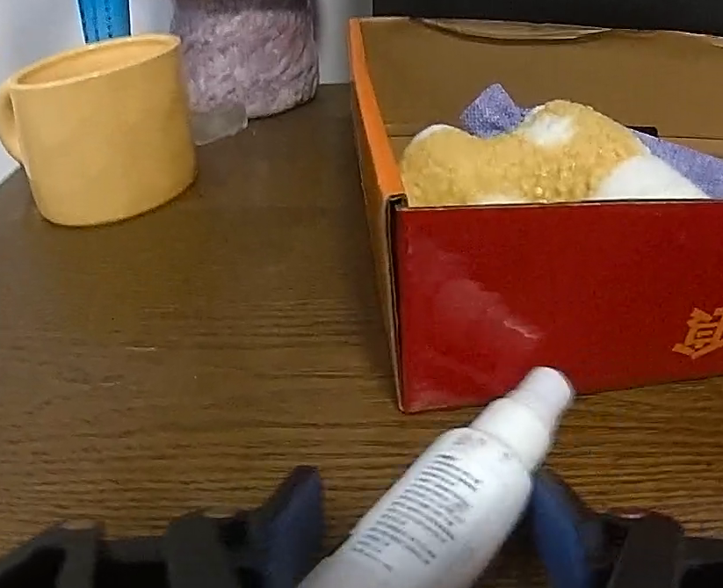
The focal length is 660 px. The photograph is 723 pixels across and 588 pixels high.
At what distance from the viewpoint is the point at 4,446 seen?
192 mm

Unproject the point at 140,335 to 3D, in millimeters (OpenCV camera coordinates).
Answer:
(-84, 15, 239)

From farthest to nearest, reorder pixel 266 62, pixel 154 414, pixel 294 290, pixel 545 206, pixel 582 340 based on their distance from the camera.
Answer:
1. pixel 266 62
2. pixel 294 290
3. pixel 154 414
4. pixel 582 340
5. pixel 545 206

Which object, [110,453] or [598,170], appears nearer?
[110,453]

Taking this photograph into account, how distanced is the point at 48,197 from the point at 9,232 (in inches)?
1.37

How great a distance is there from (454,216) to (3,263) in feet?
0.803

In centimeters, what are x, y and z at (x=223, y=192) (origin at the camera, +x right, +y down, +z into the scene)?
(-7.3, -5.4, 33.9)

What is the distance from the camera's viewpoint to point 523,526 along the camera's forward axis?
0.158 metres

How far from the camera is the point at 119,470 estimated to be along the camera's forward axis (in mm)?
183

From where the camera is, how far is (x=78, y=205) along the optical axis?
1.017 ft

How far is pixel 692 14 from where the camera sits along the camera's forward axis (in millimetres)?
349

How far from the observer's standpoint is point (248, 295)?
0.838 feet

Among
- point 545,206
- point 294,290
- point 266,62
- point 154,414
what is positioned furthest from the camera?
point 266,62

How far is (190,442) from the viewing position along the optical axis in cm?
19.2

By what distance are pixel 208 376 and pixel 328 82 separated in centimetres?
34.5

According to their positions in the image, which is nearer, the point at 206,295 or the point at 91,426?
the point at 91,426

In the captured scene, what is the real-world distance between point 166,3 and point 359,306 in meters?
0.319

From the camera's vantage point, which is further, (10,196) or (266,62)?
(266,62)

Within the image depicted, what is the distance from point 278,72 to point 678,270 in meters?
0.329

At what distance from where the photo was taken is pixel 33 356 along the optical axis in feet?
0.759

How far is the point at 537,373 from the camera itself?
18.1 centimetres

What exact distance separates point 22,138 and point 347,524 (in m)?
0.259

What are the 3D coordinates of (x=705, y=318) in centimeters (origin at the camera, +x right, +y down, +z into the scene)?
(10.5, 0.7, 18.1)
